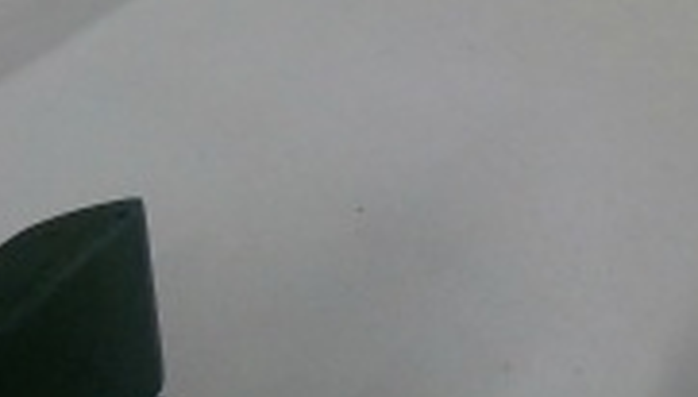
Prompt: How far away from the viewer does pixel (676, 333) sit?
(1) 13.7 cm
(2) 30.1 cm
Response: 1

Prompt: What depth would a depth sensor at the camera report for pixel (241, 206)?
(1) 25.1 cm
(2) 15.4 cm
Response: 2

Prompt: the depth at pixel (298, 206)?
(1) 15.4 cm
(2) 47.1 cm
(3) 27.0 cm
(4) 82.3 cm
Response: 1

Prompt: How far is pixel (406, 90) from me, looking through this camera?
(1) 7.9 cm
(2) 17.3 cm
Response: 2

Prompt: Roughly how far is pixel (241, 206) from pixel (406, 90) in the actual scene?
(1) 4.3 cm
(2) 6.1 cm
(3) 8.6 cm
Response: 1

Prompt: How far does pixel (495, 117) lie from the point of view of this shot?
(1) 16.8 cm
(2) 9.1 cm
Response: 1

